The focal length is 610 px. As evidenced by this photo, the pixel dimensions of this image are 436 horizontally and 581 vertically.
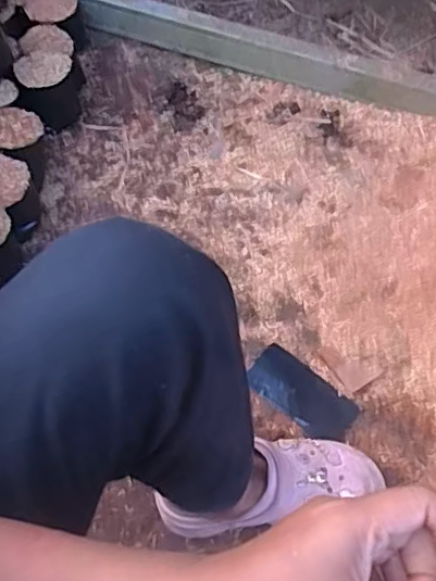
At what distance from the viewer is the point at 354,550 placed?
273 millimetres

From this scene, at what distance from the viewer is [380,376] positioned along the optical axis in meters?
0.83

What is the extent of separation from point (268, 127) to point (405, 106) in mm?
235

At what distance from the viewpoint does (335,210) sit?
3.271 ft

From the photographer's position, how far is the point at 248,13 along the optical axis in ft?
4.01

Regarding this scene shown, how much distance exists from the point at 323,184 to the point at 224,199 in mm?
168

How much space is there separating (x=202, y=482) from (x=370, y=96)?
0.80 m

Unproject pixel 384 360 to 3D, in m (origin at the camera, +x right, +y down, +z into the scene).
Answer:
(0.222, 0.095, 0.835)

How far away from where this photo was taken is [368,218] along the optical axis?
3.231 ft

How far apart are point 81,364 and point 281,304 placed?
0.57 m

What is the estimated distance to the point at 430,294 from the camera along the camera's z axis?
2.918ft

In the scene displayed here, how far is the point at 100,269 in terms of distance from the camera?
0.35 m

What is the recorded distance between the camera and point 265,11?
1.22m

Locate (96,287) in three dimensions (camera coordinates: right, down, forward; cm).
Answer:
(-7.2, -0.2, 35.3)

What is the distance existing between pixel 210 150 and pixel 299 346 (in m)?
0.40

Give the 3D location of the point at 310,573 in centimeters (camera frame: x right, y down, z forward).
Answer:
(4.0, 12.6, 27.0)

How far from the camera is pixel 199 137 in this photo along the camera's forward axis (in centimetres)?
107.8
